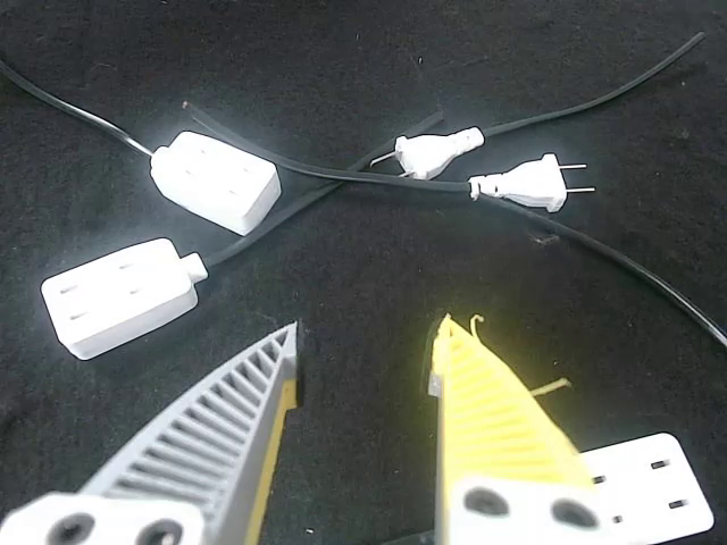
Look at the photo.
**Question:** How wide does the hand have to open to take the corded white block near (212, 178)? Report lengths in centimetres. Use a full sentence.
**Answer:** For the corded white block near (212, 178), the width is 3 centimetres.

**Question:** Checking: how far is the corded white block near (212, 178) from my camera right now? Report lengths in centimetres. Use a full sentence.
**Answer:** The range from the camera to the corded white block near (212, 178) is 21 centimetres.

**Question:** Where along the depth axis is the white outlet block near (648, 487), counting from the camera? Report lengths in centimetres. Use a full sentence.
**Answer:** In camera coordinates, the white outlet block near (648, 487) has a depth of 16 centimetres.

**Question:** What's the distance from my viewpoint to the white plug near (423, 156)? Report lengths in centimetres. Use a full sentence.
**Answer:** The white plug near (423, 156) has a depth from the camera of 23 centimetres.

